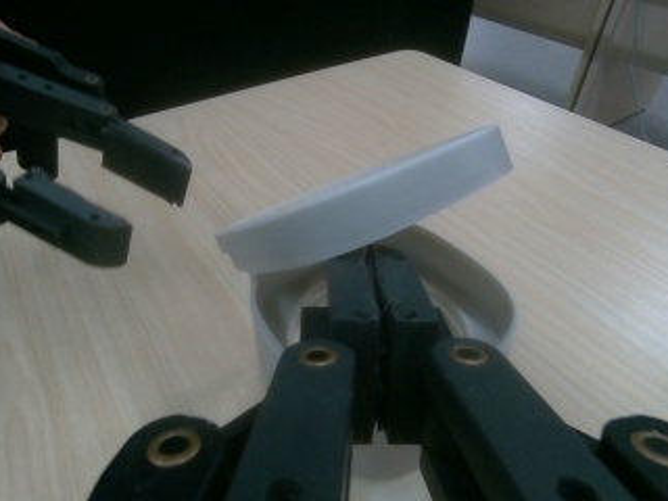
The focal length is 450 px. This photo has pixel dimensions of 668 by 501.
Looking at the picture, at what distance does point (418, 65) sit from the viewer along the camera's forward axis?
22.18 inches

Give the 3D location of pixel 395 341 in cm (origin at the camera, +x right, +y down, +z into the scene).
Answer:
(1.0, 1.5, 7.7)

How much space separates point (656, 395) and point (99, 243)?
272mm

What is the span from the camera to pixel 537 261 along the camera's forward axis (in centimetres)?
30.7

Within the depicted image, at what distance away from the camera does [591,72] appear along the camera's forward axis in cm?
157.3

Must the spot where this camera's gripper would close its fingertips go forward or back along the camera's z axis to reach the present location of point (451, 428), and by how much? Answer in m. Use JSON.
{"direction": "back", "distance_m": 0.051}

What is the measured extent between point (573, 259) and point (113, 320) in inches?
11.73

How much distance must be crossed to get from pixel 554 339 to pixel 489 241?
8.5 centimetres

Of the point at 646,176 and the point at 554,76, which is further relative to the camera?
the point at 554,76

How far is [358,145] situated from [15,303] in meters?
0.294

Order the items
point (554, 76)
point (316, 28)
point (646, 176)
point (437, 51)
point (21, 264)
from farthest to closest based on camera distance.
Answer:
point (554, 76)
point (437, 51)
point (316, 28)
point (646, 176)
point (21, 264)

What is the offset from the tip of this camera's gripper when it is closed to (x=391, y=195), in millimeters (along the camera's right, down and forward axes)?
(7, -21, -12)

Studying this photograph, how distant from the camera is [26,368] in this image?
0.240 metres

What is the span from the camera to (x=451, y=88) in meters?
0.513

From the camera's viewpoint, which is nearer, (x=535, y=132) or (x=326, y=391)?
(x=326, y=391)

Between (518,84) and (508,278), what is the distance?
6.673 feet

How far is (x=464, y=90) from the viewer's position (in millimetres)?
510

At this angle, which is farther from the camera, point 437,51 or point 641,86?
point 641,86

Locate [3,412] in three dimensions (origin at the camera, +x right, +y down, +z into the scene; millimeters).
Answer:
(-167, 81, 221)

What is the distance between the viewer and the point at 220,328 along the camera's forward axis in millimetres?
261

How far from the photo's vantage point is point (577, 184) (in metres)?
0.376

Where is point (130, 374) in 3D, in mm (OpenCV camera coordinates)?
(-109, 66, 238)

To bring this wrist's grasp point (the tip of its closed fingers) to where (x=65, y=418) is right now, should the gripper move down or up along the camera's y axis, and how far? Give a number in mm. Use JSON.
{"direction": "down", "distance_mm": 75}

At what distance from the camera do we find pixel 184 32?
72.5 cm

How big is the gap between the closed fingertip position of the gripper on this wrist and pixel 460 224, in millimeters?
241

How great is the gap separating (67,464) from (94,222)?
5.04 inches

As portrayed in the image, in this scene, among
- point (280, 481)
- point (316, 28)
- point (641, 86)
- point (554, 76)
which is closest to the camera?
point (280, 481)
